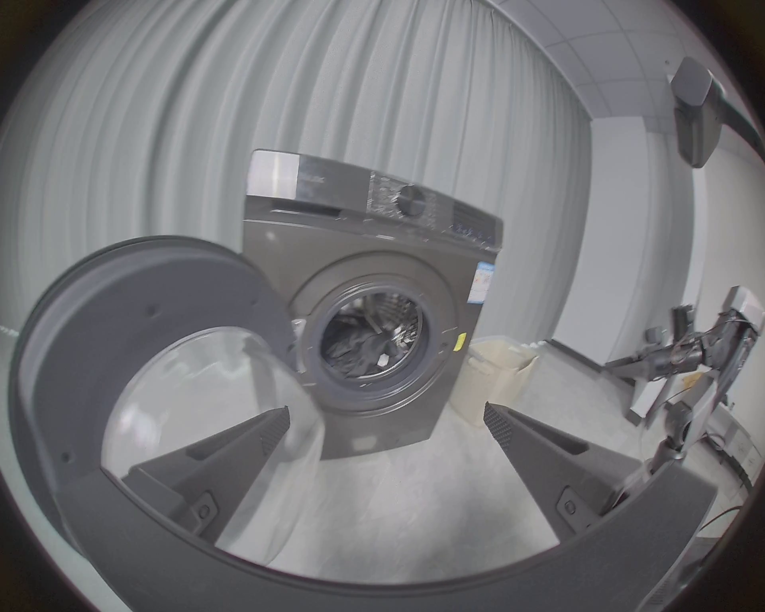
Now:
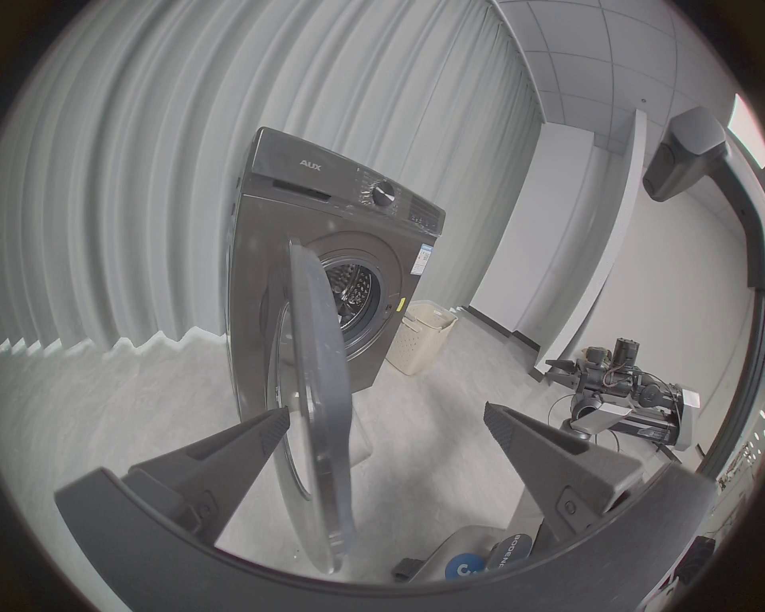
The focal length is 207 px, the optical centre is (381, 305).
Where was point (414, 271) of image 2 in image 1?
[472, 299]
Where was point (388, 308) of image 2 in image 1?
[443, 347]
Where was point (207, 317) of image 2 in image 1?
hidden
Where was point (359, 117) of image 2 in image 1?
[396, 144]
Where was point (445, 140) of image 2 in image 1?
[494, 152]
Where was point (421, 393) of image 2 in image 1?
[491, 449]
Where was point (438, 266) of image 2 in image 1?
[512, 295]
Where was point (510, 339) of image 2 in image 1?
[602, 374]
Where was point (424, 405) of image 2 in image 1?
[493, 465]
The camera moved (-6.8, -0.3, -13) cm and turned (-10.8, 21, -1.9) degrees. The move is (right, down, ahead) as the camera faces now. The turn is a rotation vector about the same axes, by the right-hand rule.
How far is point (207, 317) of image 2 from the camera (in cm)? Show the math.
Same point in image 1: hidden, so can't triangulate
Estimated depth ≈ 77.6 cm
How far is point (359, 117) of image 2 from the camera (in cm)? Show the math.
Same point in image 1: (396, 144)
Lens distortion: too large to triangulate
Estimated depth ≈ 75.4 cm
